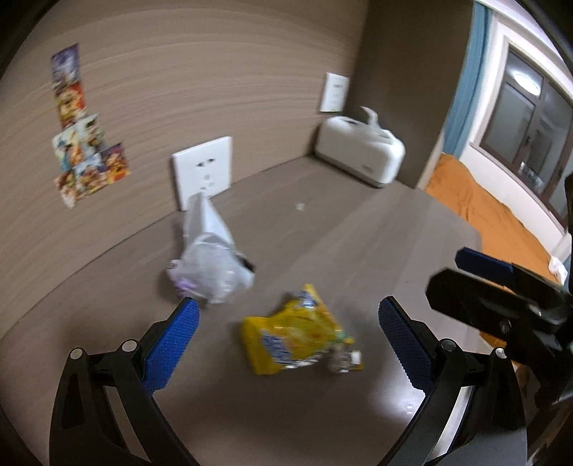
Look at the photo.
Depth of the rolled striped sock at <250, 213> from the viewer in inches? I don't see the rolled striped sock anywhere in the frame.
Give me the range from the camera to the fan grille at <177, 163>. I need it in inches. I can't tell, because I don't see any fan grille.
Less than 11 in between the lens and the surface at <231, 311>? yep
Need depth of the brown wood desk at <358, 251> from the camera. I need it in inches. Roughly 10.8 in.
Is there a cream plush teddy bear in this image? nope
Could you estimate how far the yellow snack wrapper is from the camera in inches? Roughly 6.6 in.
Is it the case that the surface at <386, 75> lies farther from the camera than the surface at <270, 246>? yep
